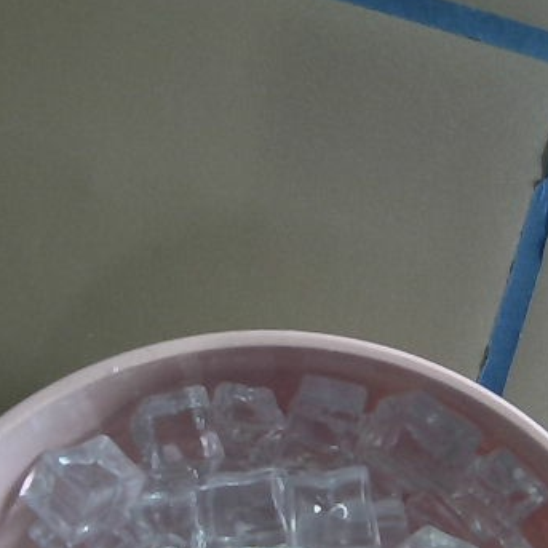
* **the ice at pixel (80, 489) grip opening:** 2.8 cm
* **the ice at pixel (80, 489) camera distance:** 20.5 cm
